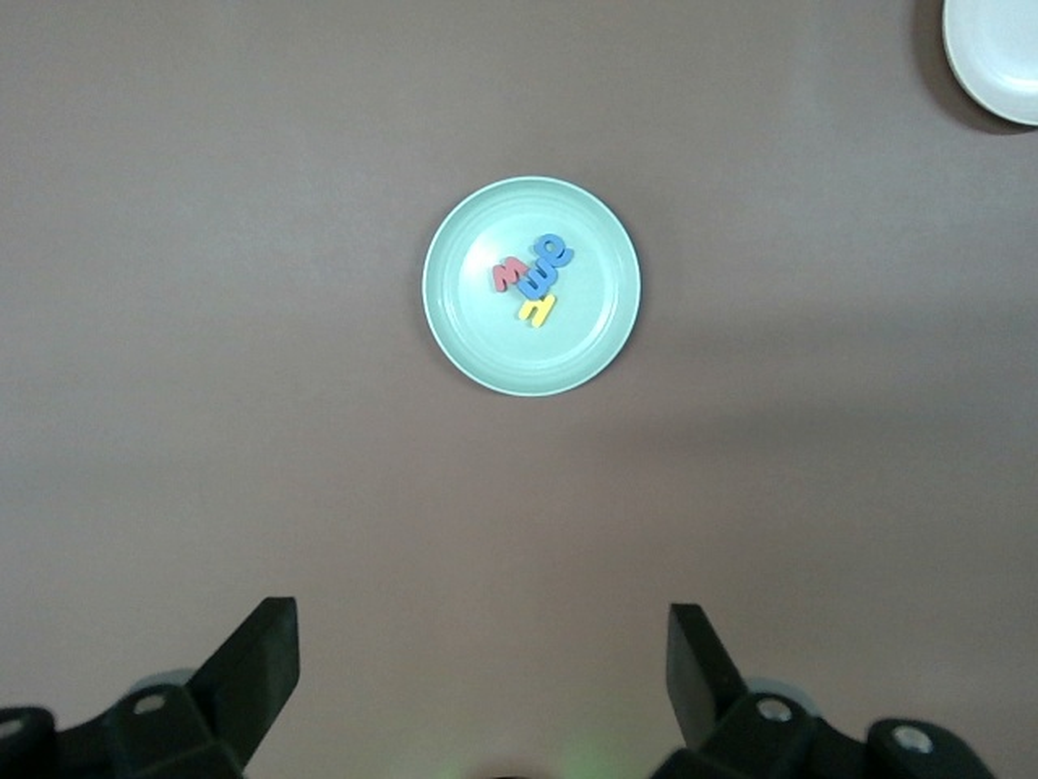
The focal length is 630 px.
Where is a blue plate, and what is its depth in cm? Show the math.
Pixel: (516, 218)
Edges: (531, 177), (531, 395)
Apparent size = 395 - 177 = 218 px
Actual size: about 19.9 cm
Depth = focal length * actual size / apparent size = 630 * 19.9 / 218 = 57.5 cm
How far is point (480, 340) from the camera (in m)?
0.606
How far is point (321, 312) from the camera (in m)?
0.608
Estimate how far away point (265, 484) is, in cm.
64.2
